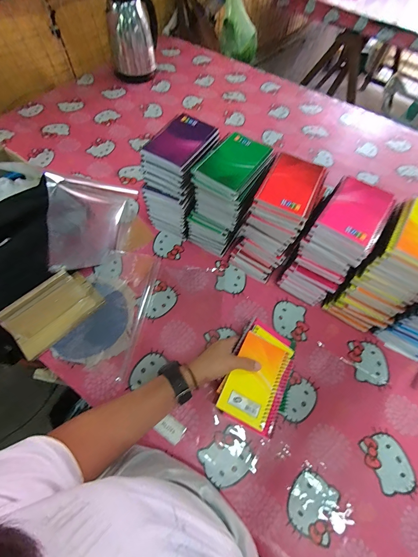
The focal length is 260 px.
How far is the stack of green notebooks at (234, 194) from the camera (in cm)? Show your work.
Edge pixels: (245, 137), (191, 242)
Physical size ≈ 24.6 cm
Size in the image = √((245 − 191)² + (242 − 137)²) = 118 px
Distance = focal length × physical size ÷ size in the image = 260 × 24.6 ÷ 118 = 54.2 cm
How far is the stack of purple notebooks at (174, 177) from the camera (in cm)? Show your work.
Edge pixels: (192, 116), (155, 227)
Physical size ≈ 25.1 cm
Size in the image = √((192 − 155)² + (227 − 116)²) = 117 px
Distance = focal length × physical size ÷ size in the image = 260 × 25.1 ÷ 117 = 55.8 cm
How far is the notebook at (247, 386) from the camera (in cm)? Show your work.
Edge pixels: (275, 333), (236, 420)
Physical size ≈ 15.6 cm
Size in the image = √((275 − 236)² + (420 − 333)²) = 95 px
Distance = focal length × physical size ÷ size in the image = 260 × 15.6 ÷ 95 = 42.7 cm
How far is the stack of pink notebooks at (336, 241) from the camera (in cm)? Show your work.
Edge pixels: (375, 187), (300, 300)
Physical size ≈ 25.9 cm
Size in the image = √((375 − 300)² + (300 − 187)²) = 136 px
Distance = focal length × physical size ÷ size in the image = 260 × 25.9 ÷ 136 = 49.5 cm
